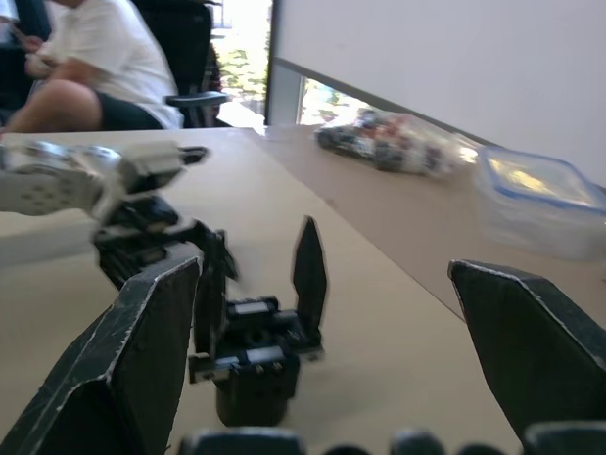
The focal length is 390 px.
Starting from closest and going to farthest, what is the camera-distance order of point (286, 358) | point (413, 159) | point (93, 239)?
point (286, 358)
point (93, 239)
point (413, 159)

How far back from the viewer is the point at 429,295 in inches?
15.08

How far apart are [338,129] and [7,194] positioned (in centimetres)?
54.1

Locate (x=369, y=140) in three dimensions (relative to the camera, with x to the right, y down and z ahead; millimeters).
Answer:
(123, -158, 703)

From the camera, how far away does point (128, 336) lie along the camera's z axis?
6.4cm

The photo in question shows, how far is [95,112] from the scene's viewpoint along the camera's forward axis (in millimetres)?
913

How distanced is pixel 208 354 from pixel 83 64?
3.585 feet

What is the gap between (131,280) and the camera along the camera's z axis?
7.8 centimetres

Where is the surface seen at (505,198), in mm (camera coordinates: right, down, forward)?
(251, -36, 473)

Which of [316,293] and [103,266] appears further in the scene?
[103,266]

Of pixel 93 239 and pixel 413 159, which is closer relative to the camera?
pixel 93 239

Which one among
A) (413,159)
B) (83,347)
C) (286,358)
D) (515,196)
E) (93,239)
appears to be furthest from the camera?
(413,159)

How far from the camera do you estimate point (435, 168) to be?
64.2 cm

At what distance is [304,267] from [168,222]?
17.3 centimetres

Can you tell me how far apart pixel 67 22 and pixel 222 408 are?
3.880 feet

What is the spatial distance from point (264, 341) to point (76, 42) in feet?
3.69

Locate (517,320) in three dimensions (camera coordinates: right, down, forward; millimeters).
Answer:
(42, 18, 76)

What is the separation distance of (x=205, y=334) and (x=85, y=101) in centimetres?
91.4

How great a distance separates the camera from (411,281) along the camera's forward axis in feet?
1.31

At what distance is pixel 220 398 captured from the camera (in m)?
0.23

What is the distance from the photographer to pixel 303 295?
22.6cm

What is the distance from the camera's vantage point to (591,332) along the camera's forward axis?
2.49 inches

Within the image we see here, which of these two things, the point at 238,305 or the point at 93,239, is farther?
the point at 93,239
